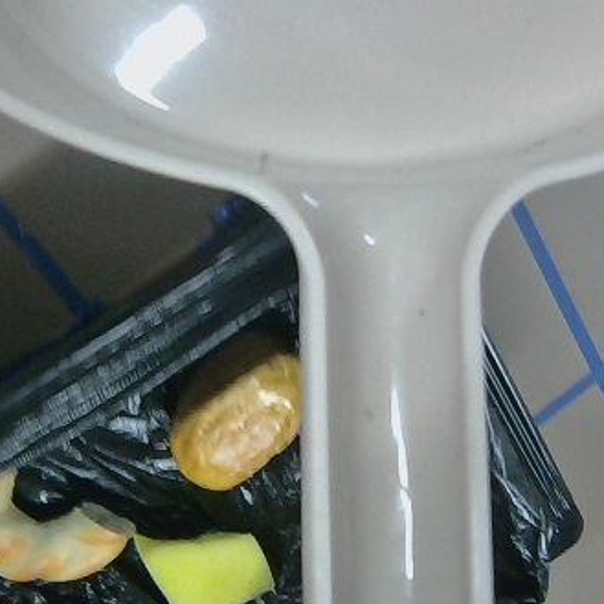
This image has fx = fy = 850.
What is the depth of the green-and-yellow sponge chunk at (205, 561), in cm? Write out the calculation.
Actual size ≈ 5.5 cm
Endpoints: (159, 589), (249, 535)
Size in the image = √((249 - 159)² + (589 - 535)²) = 105 px
Depth = focal length · actual size / size in the image = 850 · 5.5 / 105 = 44.5 cm
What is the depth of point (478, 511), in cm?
14.1
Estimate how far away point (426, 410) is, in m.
0.145
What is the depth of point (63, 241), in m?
0.439
